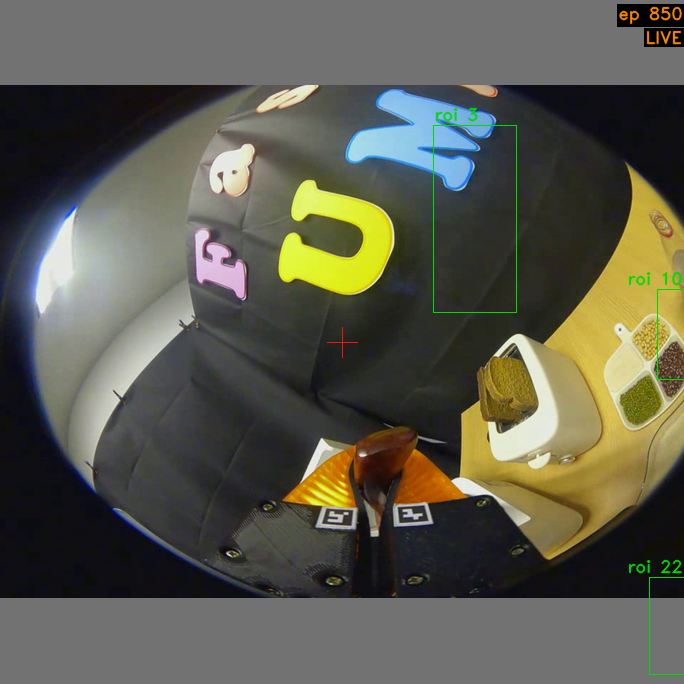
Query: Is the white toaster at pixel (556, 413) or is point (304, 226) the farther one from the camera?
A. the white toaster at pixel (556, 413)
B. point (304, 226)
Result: B
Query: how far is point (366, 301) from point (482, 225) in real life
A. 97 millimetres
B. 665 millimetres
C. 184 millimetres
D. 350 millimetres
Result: D
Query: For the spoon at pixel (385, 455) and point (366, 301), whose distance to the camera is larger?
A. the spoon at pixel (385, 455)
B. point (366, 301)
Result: B
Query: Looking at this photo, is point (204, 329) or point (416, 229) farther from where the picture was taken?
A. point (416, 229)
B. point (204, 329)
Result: B
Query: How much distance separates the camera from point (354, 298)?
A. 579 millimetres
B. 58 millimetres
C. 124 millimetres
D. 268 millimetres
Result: A
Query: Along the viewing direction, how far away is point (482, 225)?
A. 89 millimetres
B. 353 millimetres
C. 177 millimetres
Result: B
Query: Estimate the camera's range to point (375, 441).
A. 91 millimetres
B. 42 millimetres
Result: A
